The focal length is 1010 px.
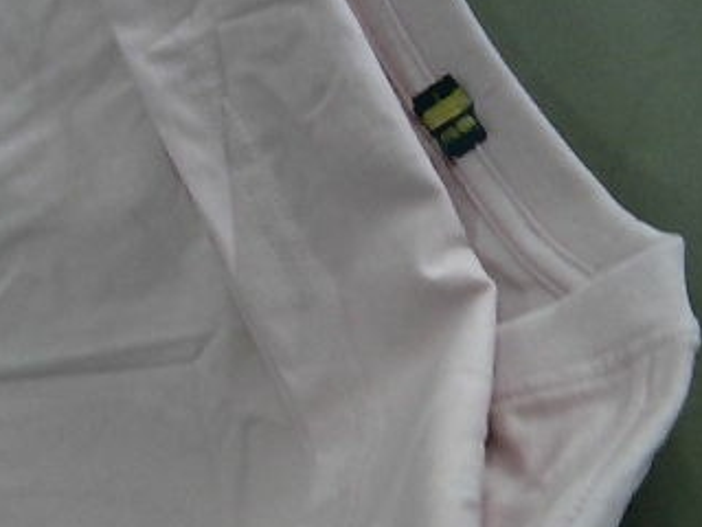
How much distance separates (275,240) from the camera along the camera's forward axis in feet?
0.798

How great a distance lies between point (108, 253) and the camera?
0.254 meters

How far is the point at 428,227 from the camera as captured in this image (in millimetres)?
231

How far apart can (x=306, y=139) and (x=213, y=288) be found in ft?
0.144

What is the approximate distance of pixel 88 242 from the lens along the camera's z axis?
0.834 ft

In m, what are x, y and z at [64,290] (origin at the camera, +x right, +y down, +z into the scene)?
(-0.073, 0.007, 0.256)

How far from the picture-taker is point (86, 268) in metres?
0.255

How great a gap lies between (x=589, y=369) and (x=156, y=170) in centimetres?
11.3

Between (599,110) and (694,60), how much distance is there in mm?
24

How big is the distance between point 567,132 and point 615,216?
0.026m

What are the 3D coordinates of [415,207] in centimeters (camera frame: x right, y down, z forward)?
(1.5, -1.3, 23.1)

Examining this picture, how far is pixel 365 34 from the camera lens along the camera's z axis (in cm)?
23.9

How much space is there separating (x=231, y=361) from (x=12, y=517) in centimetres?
7.4

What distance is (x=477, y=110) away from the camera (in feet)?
0.780

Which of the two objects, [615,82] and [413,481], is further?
[615,82]

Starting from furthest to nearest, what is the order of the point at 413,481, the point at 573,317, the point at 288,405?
the point at 288,405 > the point at 573,317 > the point at 413,481

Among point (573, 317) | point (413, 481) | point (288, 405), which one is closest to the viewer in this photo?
point (413, 481)

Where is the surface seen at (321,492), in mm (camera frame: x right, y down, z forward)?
(-7, 55, 241)

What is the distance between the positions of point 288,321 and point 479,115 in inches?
2.62

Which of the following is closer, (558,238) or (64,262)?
(558,238)

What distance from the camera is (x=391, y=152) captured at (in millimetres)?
231

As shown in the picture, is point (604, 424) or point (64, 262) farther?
point (64, 262)

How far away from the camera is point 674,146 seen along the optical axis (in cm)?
23.9
